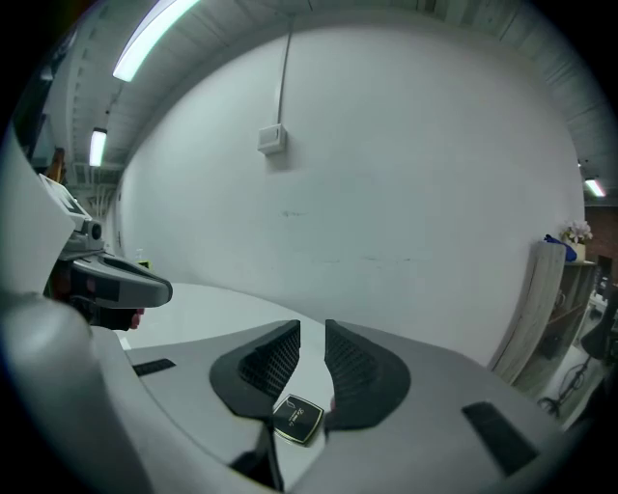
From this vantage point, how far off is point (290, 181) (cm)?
45.8cm
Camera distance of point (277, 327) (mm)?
94mm
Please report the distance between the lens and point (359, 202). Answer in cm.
41.1cm
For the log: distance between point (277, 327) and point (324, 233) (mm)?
382mm
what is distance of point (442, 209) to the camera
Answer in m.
0.343m
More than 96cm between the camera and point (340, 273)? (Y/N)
N
